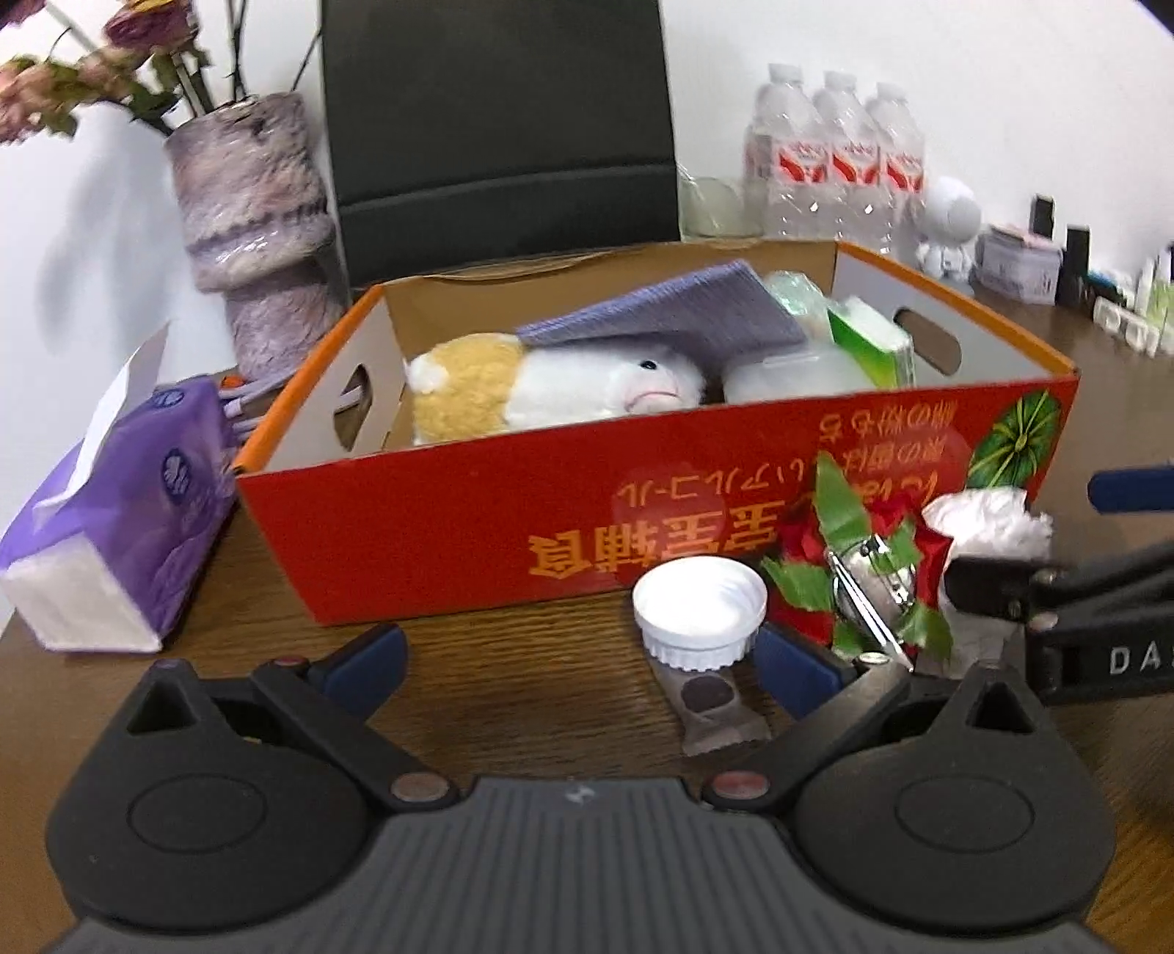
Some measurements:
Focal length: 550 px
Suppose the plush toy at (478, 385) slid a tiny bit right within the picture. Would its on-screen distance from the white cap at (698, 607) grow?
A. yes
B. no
B
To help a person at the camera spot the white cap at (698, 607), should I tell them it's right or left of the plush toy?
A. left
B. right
B
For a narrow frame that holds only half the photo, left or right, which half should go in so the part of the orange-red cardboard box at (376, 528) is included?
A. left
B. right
A
